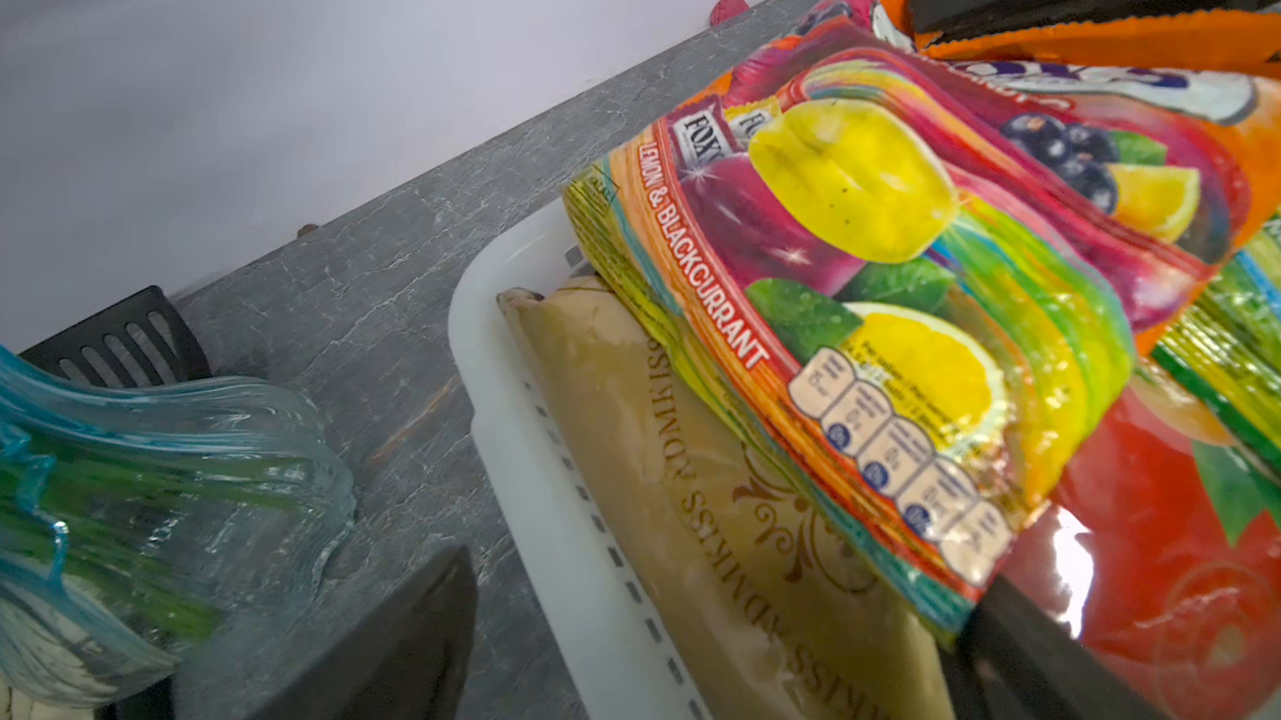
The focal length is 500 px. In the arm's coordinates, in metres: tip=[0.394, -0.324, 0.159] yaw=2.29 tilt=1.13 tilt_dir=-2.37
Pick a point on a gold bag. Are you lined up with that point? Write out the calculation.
Gold bag: pixel (708, 505)
Spot straight below the gripper: (709, 593)
Gap right in the image: about 0.001 m
Gap up in the image: about 0.016 m
Image right, in the arm's axes = (cos(yaw), sin(yaw)) = (cos(2.29), sin(2.29)) = (-0.659, 0.752)
Image up, in the arm's axes = (-sin(yaw), cos(yaw)) = (-0.752, -0.659)
Move = gap right * image right + gap up * image up = 0.001 * (-0.659, 0.752) + 0.016 * (-0.752, -0.659) = (-0.013, -0.010) m
Goal = tip + move = (0.394, -0.324) + (-0.013, -0.010) = (0.381, -0.334) m
Length of the move = sqrt((-0.013)^2 + (-0.010)^2) = 0.016 m
Lined up (within 0.02 m)? 0.016 < 0.02, so yes
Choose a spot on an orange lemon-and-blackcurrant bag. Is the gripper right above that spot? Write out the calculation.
Orange lemon-and-blackcurrant bag: pixel (864, 283)
Spot straight below the gripper: (709, 593)
Gap right in the image: about 0.036 m
Gap up in the image: about 0.041 m
Image right, in the arm's axes = (cos(yaw), sin(yaw)) = (cos(2.29), sin(2.29)) = (-0.659, 0.752)
Image up, in the arm's axes = (-sin(yaw), cos(yaw)) = (-0.752, -0.659)
Move = gap right * image right + gap up * image up = 0.036 * (-0.659, 0.752) + 0.041 * (-0.752, -0.659) = (-0.055, 0.000) m
Goal = tip + move = (0.394, -0.324) + (-0.055, 0.000) = (0.339, -0.324) m
Length of the move = sqrt((-0.055)^2 + 0.000^2) = 0.055 m
Lined up (within 0.02 m)? 0.055 >= 0.02, so no
